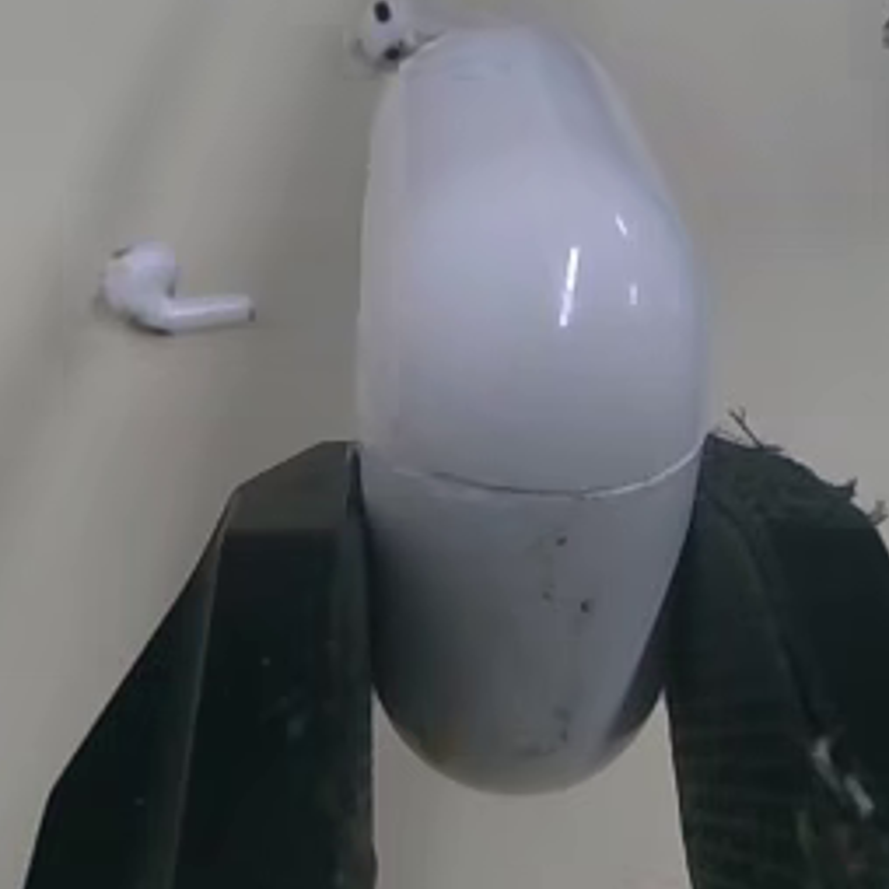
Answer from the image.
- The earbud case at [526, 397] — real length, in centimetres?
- Roughly 5 cm.
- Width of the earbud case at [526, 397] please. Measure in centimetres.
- Looks like 2 cm.
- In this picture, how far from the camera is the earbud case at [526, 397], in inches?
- It's roughly 3 in from the lens.
